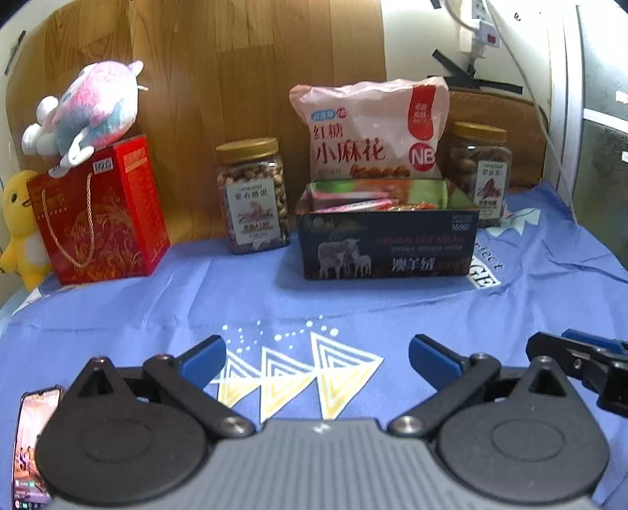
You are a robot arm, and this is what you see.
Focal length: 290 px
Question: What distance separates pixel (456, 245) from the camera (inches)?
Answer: 11.9

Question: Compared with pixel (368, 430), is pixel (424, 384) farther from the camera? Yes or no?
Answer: yes

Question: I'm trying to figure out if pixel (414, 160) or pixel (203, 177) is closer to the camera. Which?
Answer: pixel (414, 160)

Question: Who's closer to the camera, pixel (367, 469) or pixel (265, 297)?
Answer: pixel (367, 469)

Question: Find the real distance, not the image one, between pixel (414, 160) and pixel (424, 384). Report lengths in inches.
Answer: 12.1

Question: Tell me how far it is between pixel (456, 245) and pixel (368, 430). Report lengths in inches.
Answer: 11.4

